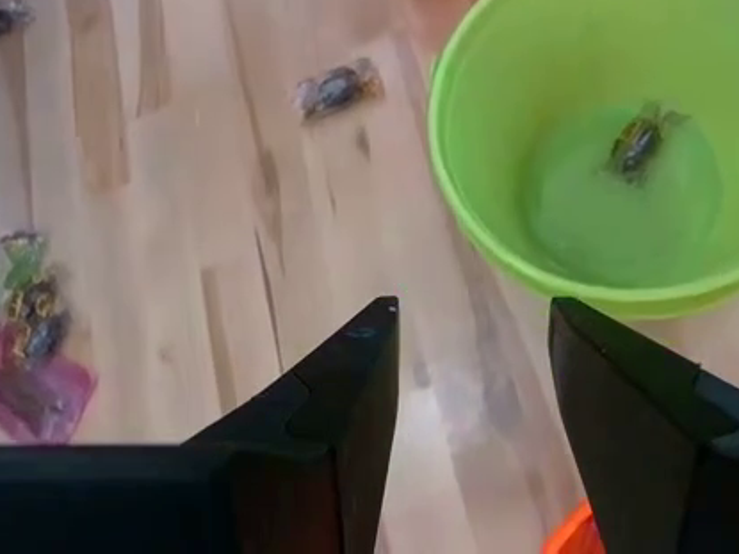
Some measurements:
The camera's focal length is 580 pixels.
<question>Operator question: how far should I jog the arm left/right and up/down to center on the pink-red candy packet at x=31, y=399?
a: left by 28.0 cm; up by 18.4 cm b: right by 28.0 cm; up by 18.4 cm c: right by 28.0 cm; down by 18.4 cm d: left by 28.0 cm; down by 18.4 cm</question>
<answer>d</answer>
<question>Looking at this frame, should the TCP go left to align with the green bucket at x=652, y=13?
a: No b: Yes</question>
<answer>a</answer>
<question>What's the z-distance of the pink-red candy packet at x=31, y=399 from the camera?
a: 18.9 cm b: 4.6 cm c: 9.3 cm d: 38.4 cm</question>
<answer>d</answer>
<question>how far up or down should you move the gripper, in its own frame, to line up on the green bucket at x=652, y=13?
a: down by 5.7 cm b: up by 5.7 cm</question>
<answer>b</answer>
